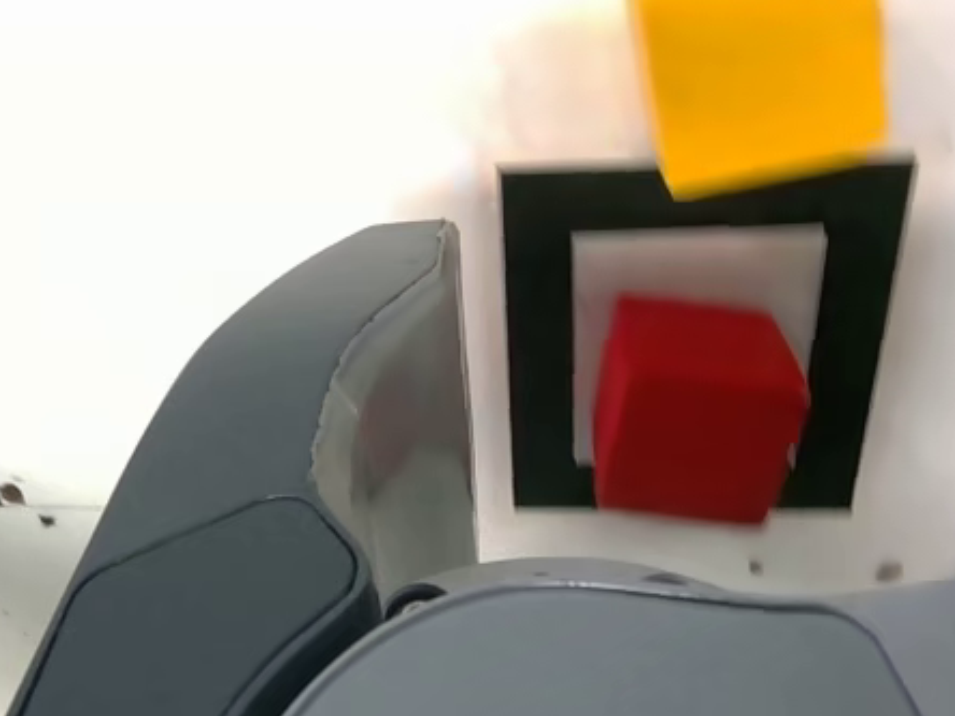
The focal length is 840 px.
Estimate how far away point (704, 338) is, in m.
0.200
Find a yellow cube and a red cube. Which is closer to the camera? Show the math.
Yellow cube: pixel (758, 31), depth ≈ 14.8 cm
Red cube: pixel (700, 413), depth ≈ 18.8 cm
Depths: 14.8 < 18.8
Closer: yellow cube
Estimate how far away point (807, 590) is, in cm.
25.6
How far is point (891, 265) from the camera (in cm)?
20.7
